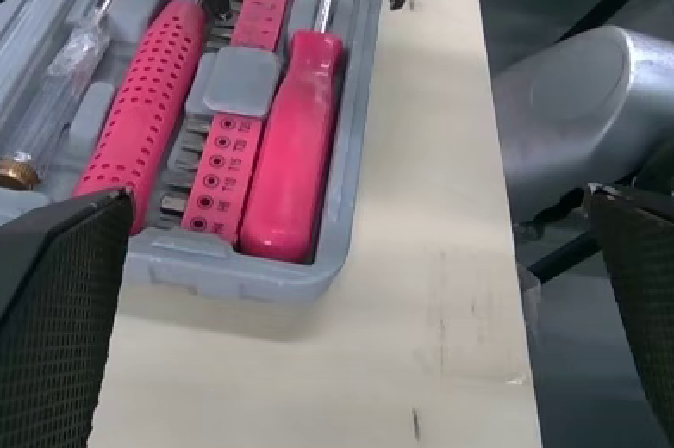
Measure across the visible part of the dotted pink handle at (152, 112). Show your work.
Real size ≈ 2.2 cm
Edges: (116, 97), (180, 124)
Apparent size = √((180 - 116)² + (124 - 97)²) = 69 px
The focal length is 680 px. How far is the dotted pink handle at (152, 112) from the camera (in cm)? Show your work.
Depth = focal length × real size / apparent size = 680 × 2.2 / 69 = 21.7 cm
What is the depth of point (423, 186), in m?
0.235
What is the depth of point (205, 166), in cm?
20.7
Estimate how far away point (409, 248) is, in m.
0.219
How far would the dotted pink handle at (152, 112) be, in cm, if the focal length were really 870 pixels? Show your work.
Depth = focal length × real size / apparent size = 870 × 2.2 / 69 = 27.7 cm
